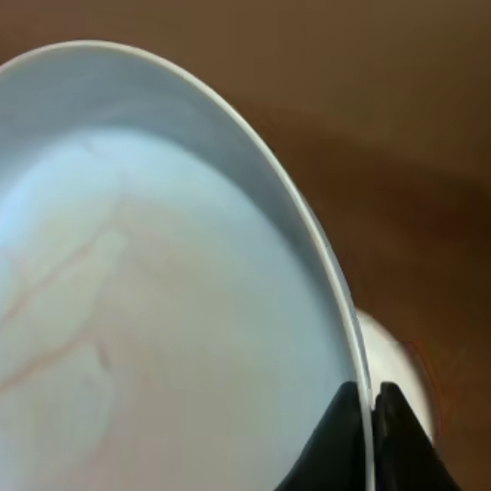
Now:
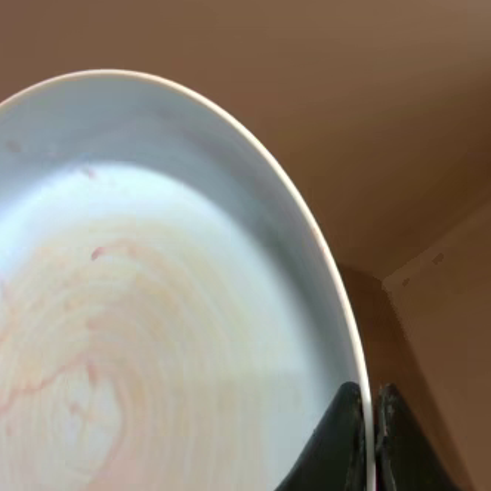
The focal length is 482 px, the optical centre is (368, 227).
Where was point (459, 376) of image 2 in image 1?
out of view
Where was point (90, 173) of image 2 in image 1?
moved
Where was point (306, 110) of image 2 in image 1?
[424, 0]
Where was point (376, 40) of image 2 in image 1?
out of view
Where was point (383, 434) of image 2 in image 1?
on the gripper
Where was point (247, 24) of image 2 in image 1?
out of view
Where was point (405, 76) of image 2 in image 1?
out of view
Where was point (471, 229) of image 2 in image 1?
out of view
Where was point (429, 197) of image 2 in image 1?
out of view
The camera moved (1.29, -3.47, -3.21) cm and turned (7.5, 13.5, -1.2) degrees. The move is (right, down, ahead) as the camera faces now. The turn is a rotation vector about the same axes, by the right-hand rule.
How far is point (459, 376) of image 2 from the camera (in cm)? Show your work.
In image 1: out of view, so can't triangulate
Depth by eye ≈ 80.2 cm
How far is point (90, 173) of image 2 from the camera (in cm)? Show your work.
In image 1: it moved, so can't triangulate
Depth by eye ≈ 13.4 cm
